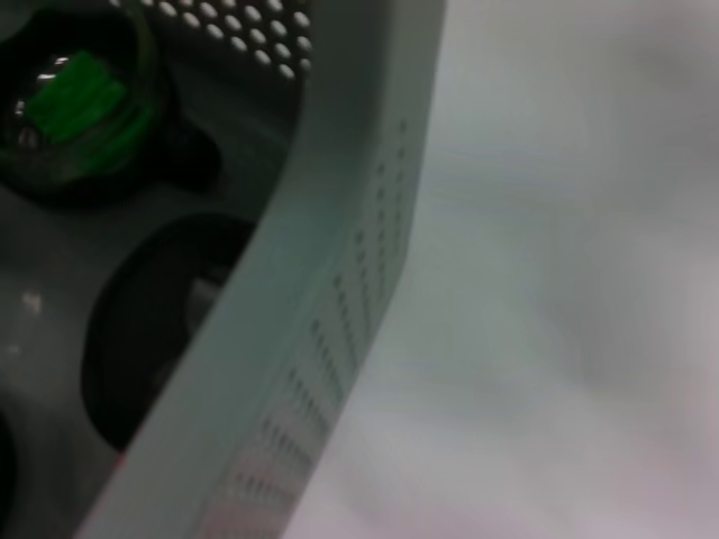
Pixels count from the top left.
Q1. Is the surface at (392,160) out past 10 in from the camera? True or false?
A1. False

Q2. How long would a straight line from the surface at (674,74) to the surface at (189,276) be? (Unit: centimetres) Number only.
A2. 20.7

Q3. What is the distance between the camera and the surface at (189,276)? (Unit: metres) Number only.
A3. 0.172

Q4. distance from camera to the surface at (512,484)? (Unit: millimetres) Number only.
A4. 219

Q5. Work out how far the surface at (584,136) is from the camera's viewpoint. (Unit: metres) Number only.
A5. 0.261

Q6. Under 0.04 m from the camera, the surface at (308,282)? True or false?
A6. False

